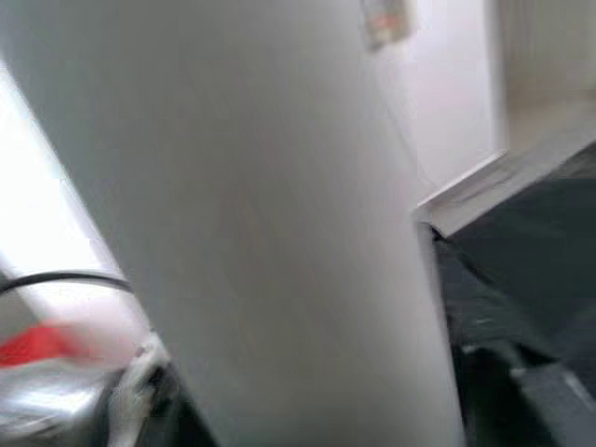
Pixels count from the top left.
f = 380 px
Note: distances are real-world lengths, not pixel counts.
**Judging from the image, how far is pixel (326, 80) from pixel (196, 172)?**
2.0 centimetres

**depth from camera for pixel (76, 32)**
4.1 centimetres

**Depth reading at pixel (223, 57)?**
4.2 centimetres

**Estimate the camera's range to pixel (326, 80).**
4.7 centimetres

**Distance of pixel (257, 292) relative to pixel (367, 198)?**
2.0 centimetres

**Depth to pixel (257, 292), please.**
5.0 centimetres

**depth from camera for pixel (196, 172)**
4.5 centimetres

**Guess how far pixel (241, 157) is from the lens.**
4.5 centimetres

